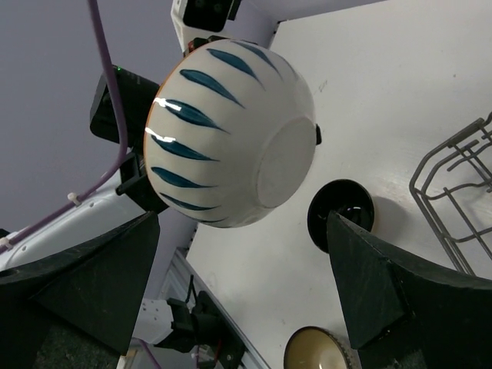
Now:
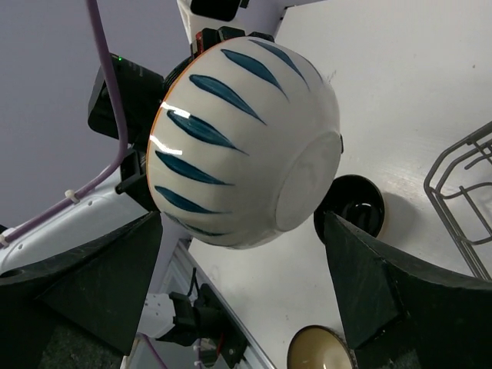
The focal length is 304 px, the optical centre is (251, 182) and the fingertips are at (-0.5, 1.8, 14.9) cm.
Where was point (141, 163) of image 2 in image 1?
[140, 166]
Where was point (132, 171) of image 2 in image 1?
[132, 174]
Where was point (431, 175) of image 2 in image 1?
[416, 177]
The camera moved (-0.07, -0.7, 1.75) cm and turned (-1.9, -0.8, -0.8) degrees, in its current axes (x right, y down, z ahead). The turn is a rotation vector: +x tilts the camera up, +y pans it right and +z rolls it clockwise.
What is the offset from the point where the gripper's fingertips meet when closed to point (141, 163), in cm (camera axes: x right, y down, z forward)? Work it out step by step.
In image 1: (140, 166)
Lens distortion: small
Without the rotation = (140, 166) rotated by (1.9, 0.8, 0.8) degrees = (145, 154)
Shift in y = 154 - 163 = -9 px, too small to triangulate
Depth: about 32.6 cm
Right of the camera = (x - centre x) * depth / focal length = (141 - 251) * 32.6 / 304 = -11.8 cm
Down from the camera = (y - centre y) * depth / focal length = (163 - 182) * 32.6 / 304 = -2.0 cm
Offset = (right, down, depth) - fingertips = (-11.8, -2.0, 32.6) - (-0.5, 1.8, 14.9) = (-11.3, -3.8, 17.7) cm
Between the fingers? no
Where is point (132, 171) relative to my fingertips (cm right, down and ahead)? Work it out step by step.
In image 1: (132, 174)
Lens distortion: small
Without the rotation = (132, 174) rotated by (1.9, 0.8, 0.8) degrees = (137, 162)
Shift in y = 162 - 171 = -9 px, too small to triangulate
Depth: about 32.6 cm
Right of the camera = (x - centre x) * depth / focal length = (132 - 251) * 32.6 / 304 = -12.8 cm
Down from the camera = (y - centre y) * depth / focal length = (171 - 182) * 32.6 / 304 = -1.2 cm
Offset = (right, down, depth) - fingertips = (-12.8, -1.2, 32.6) - (-0.5, 1.8, 14.9) = (-12.3, -3.0, 17.7) cm
Between the fingers? no
